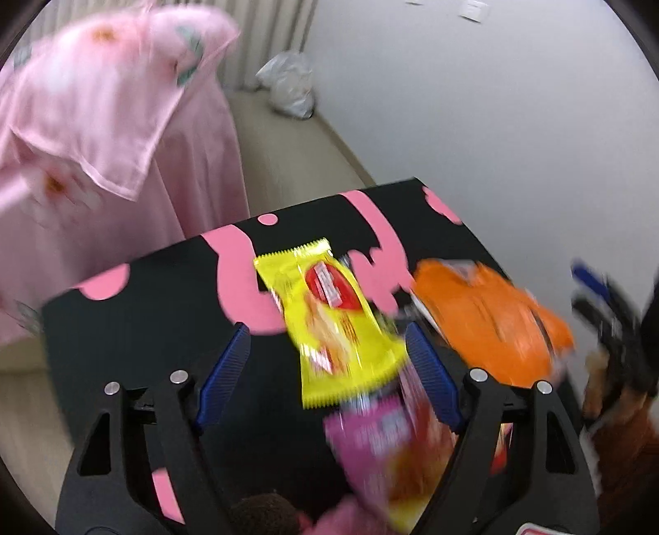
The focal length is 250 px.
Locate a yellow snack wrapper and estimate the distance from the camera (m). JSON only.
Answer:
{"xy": [334, 325], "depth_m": 0.161}

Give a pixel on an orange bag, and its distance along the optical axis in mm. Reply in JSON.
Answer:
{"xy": [490, 321], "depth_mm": 151}

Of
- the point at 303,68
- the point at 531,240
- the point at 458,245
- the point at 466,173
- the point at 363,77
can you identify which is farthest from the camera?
the point at 303,68

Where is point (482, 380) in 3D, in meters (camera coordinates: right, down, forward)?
(0.052, 0.040, 0.066)

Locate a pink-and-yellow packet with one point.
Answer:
[387,453]

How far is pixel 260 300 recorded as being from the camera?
0.604ft

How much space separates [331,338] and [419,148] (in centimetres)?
91.2

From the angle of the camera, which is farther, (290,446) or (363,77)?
(363,77)

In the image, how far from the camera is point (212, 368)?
7.8 centimetres

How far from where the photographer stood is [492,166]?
60.5 cm

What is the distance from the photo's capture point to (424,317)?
6.56 inches

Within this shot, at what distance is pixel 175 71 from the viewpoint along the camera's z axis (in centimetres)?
14.4

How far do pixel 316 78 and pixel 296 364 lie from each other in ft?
5.592

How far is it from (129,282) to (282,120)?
1510mm

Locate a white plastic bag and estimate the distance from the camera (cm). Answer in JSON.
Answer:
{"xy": [288, 87], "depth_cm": 122.6}

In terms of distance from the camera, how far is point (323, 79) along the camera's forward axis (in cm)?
125.7

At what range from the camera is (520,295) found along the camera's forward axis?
17.2cm

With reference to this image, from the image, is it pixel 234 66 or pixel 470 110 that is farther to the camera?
pixel 234 66

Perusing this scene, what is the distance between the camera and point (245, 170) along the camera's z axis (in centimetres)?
101.8

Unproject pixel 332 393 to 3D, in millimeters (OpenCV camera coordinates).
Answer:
(3, 80, 141)

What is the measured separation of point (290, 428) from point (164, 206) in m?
0.219
